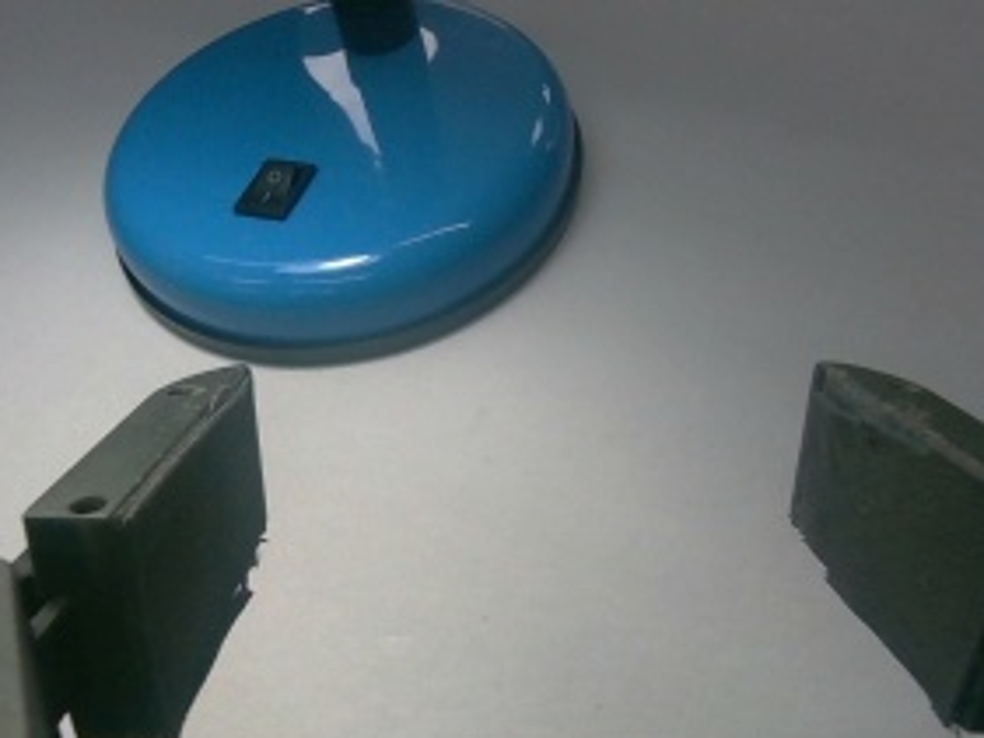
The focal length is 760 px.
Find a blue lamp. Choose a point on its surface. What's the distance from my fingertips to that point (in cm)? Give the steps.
Where the fingertips would meet: at (534, 477), depth ≈ 11.2 cm
Blue lamp: at (344, 169), depth ≈ 20.3 cm
Forward = object depth − fingertip depth = 20.3 − 11.2 = 9.1 cm
Right of the fingertips ≈ -4.3 cm
Down from the fingertips ≈ -7.6 cm
Distance = √(forward² + right² + down²) = √(9.1² + (-4.3)² + (-7.6)²) = 12.6 cm
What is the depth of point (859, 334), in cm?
18.7
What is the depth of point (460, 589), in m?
0.161
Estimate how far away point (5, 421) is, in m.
0.198
